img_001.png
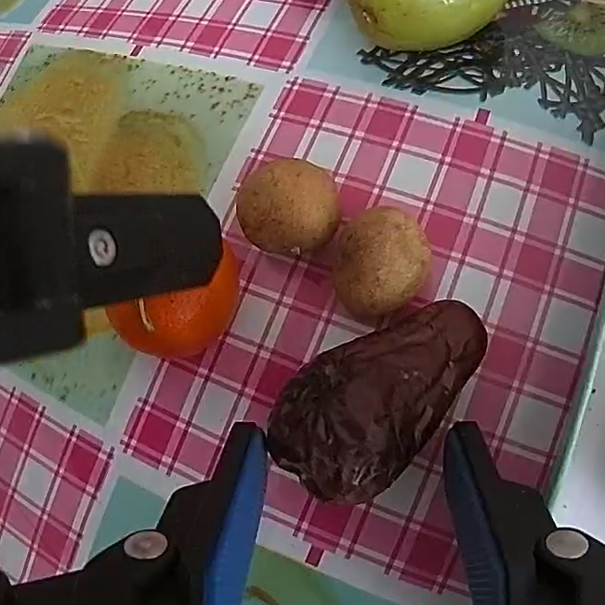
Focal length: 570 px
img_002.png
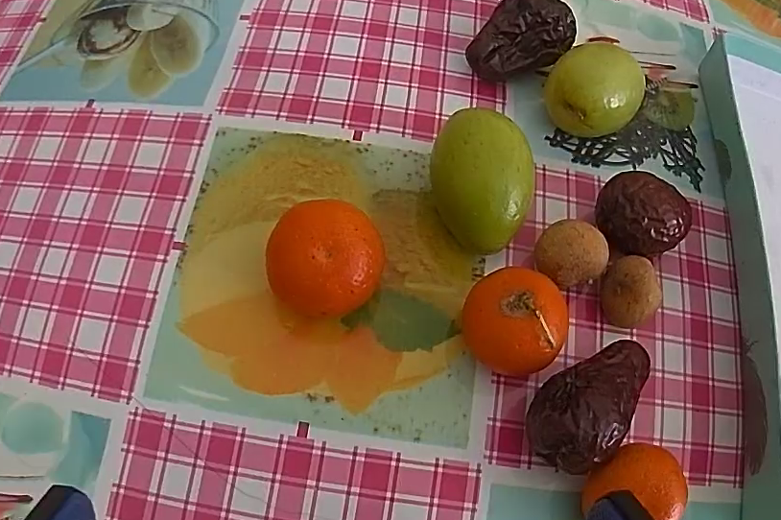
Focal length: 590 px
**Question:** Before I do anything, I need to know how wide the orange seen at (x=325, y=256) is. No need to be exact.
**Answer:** About 39 mm across.

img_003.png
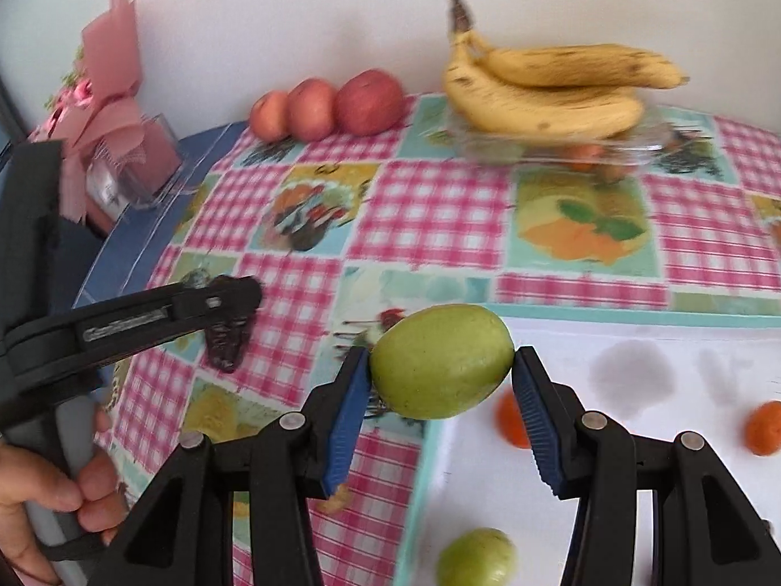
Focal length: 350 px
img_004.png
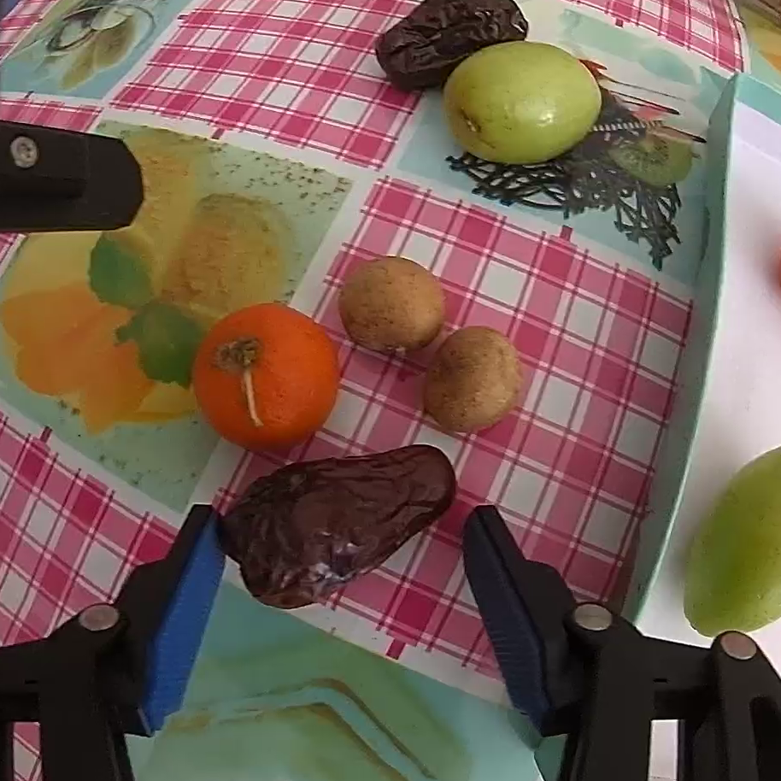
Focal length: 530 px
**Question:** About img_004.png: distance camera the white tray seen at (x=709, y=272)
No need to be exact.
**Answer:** 116 mm, roughly.

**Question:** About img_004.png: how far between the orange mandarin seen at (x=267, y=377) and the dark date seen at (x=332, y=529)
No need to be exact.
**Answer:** Looks like 35 mm.

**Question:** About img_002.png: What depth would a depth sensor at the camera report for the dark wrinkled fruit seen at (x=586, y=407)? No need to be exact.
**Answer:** Roughly 167 mm from the viewpoint.

